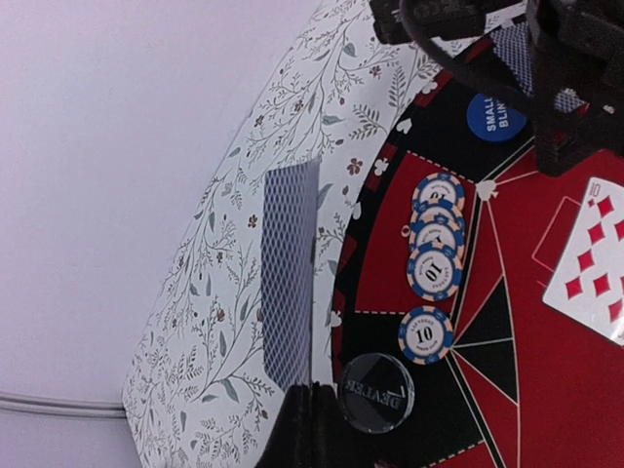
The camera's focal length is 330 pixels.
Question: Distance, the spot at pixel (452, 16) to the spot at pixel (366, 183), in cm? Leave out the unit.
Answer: 17.3

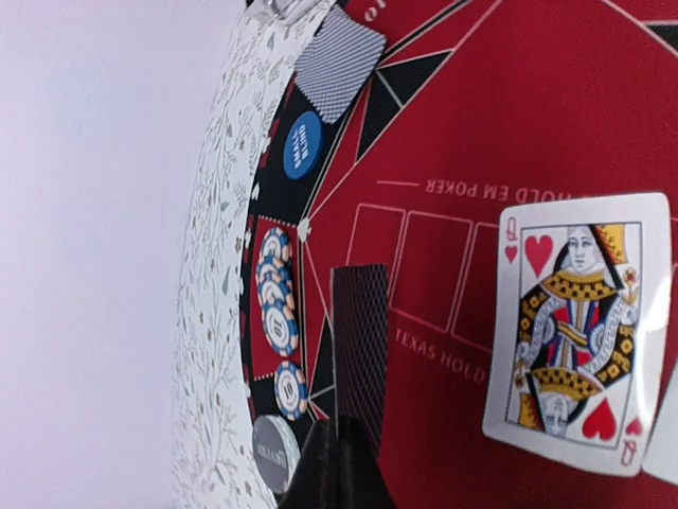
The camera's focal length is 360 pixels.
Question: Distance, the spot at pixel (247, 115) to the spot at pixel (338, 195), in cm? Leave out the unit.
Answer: 21.1

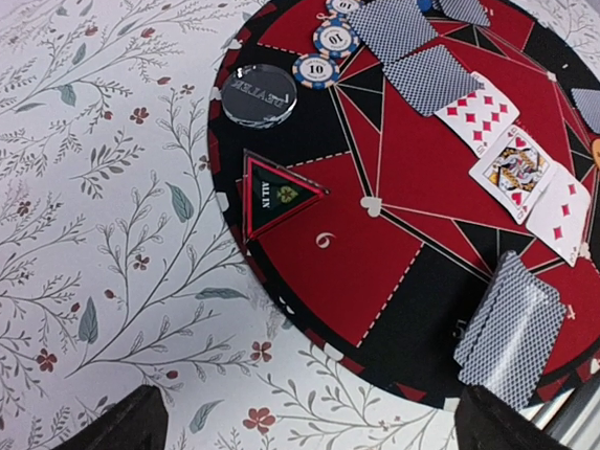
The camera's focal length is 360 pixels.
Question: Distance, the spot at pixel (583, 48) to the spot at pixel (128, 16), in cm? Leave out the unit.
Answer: 57.9

